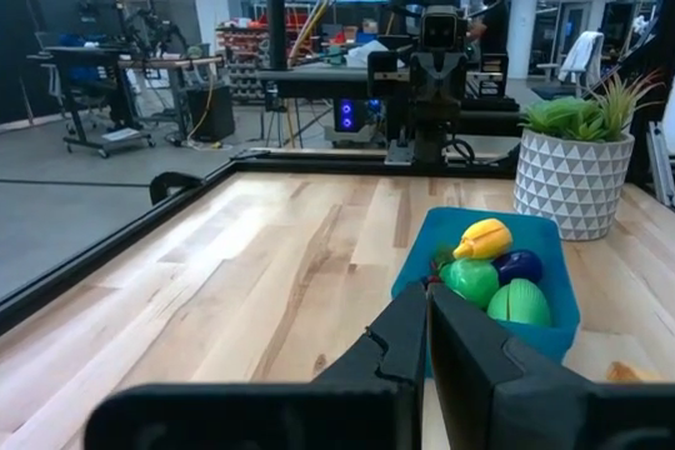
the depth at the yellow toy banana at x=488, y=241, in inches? Close to 14.5 inches.
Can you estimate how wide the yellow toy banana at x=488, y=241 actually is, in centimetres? Roughly 4.6 centimetres.
